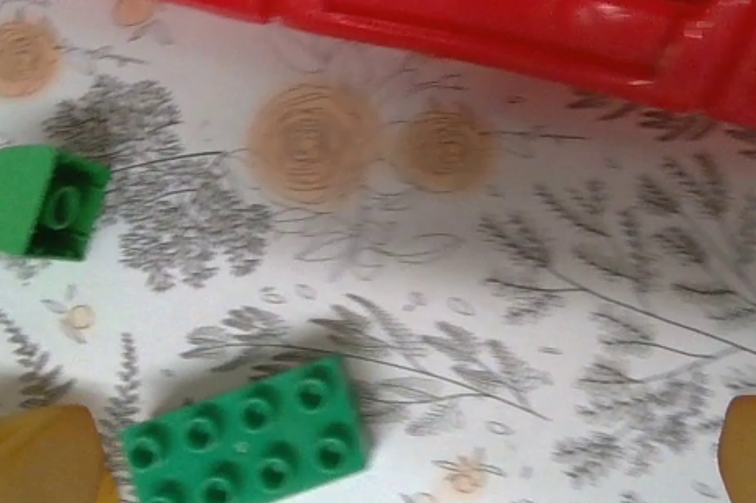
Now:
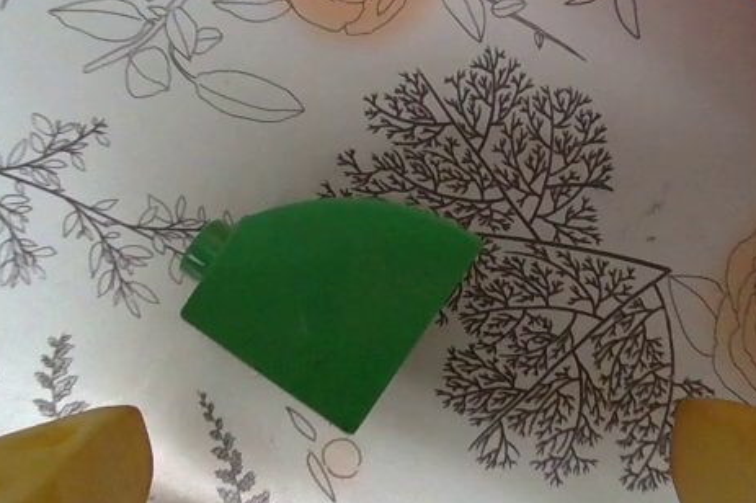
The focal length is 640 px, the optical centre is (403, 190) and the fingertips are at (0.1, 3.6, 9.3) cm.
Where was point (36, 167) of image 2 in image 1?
out of view
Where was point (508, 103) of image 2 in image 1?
[116, 99]
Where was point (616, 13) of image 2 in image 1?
[156, 36]
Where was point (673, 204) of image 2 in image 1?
[214, 118]
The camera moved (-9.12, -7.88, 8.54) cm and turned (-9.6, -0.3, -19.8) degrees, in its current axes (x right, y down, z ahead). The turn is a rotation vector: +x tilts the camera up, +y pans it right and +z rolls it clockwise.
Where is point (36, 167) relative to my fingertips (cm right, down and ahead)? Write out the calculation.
Match in image 1: out of view, so can't triangulate
Depth ≈ 11.8 cm
Right of the camera = (x - centre x) * depth / focal length = (36 - 403) * 11.8 / 640 = -6.8 cm
Down from the camera = (y - centre y) * depth / focal length = (167 - 190) * 11.8 / 640 = -0.4 cm
Offset = (right, down, depth) - fingertips = (-6.8, -0.4, 11.8) - (0.1, 3.6, 9.3) = (-6.9, -4.0, 2.5) cm
Between the fingers? no
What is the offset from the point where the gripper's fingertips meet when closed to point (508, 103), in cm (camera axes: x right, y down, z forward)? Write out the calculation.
Match in image 1: (116, 99)
Lens distortion: small
With the camera's turn undone = (116, 99) rotated by (9.6, 0.3, 19.8) degrees = (174, -110)
Shift in x = 174 - 508 = -334 px
Pixels from centre = 174 - 403 = -229 px
Depth = (focal length * move right - pixels from centre * move ahead) / shift = (640 * (-9.12) - (-229) * 8.54) / (-334) = (-5836.8 - (-1955.66)) / (-334) = -3881.14 / (-334) = 11.6 cm
Right of the camera = (x - centre x) * depth / focal length = (508 - 403) * 11.6 / 640 = 1.9 cm
Down from the camera = (y - centre y) * depth / focal length = (103 - 190) * 11.6 / 640 = -1.6 cm
Offset = (right, down, depth) - fingertips = (1.9, -1.6, 11.6) - (0.1, 3.6, 9.3) = (1.8, -5.2, 2.3) cm
Between the fingers? no
